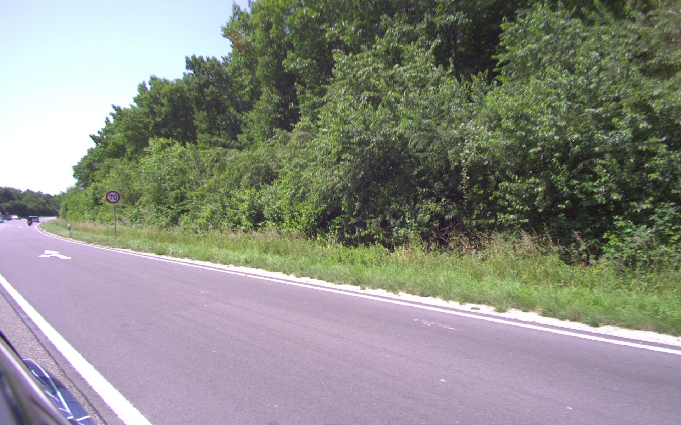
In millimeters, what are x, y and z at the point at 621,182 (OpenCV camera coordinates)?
(6660, -653, 8218)

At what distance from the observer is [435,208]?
11.2 metres

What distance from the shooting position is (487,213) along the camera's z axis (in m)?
10.5

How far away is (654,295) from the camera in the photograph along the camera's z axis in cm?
562

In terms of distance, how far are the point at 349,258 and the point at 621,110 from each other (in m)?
7.85

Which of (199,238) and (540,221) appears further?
(199,238)

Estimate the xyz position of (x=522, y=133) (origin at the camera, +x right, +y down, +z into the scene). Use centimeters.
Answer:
(449, -182, 850)

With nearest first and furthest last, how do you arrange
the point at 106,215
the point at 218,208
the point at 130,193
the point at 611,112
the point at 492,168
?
1. the point at 611,112
2. the point at 492,168
3. the point at 218,208
4. the point at 130,193
5. the point at 106,215

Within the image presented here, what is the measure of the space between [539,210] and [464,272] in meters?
3.16

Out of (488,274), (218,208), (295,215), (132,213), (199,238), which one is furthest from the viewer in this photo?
(132,213)

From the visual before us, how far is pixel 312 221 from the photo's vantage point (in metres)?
13.7

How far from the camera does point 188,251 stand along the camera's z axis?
1319 centimetres

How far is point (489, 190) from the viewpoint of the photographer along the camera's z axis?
10.8 m

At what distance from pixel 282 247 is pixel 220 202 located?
11.6 metres

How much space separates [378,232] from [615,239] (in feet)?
21.0

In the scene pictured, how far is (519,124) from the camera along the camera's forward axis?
877cm

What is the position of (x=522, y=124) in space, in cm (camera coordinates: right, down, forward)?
(469, -212, 884)

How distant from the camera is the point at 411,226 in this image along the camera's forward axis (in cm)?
1167

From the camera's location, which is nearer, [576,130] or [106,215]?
[576,130]

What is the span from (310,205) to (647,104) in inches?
419

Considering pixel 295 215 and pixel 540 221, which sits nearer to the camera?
pixel 540 221

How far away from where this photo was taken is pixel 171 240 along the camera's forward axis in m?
17.0

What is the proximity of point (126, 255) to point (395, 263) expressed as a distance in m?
10.9
